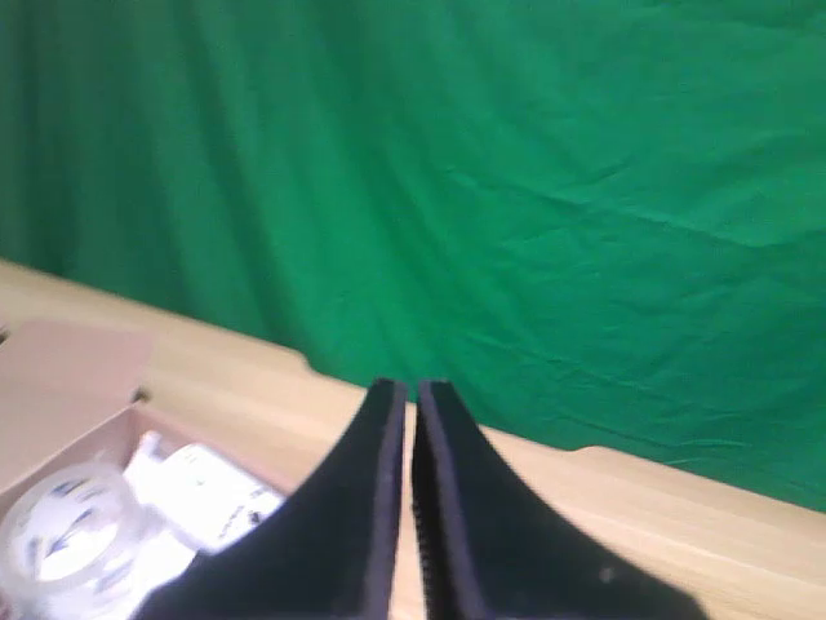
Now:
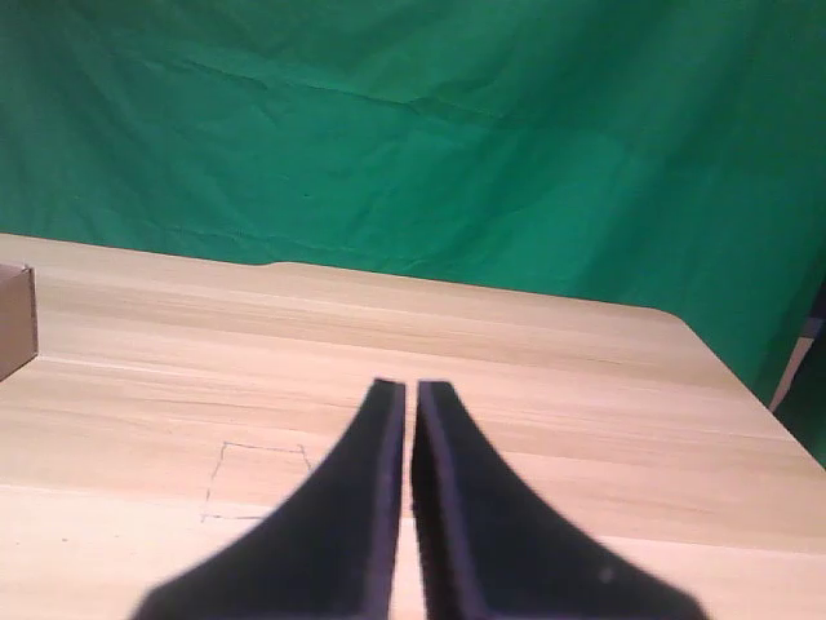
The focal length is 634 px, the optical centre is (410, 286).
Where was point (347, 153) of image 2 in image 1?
[667, 289]
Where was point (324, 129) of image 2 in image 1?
[644, 262]
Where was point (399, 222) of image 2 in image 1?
[716, 371]
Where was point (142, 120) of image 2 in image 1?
[449, 231]
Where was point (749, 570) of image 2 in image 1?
out of view
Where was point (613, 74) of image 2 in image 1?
out of view
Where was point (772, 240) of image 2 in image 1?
out of view
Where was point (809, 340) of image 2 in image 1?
out of view
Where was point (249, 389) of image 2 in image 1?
out of view
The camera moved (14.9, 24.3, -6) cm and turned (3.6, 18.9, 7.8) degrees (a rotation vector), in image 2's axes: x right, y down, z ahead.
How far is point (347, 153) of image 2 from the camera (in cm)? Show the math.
Same point in image 1: (667, 289)
Lens distortion: small
Corrected for the turn = (667, 289) rotated by (-3.6, -18.9, -7.8) degrees = (447, 309)
Disparity in y = 309 - 153 = 156 px
Pixels from centre = 309 - 286 = 23 px
Depth = (focal length · move down - pixels from centre · move ahead) / disparity = (634 · 24.3 - 23 · (-6)) / 156 = (15406.2 - (-138)) / 156 = 15544.2 / 156 = 99.6 cm
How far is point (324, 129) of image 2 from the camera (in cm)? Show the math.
Same point in image 1: (644, 262)
Lens distortion: small
Corrected for the turn = (644, 262) rotated by (-3.6, -18.9, -7.8) degrees = (423, 287)
Disparity in y = 287 - 129 = 158 px
Pixels from centre = 287 - 286 = 1 px
Depth = (focal length · move down - pixels from centre · move ahead) / disparity = (634 · 24.3 - 1 · (-6)) / 158 = (15406.2 - (-6)) / 158 = 15412.2 / 158 = 97.5 cm
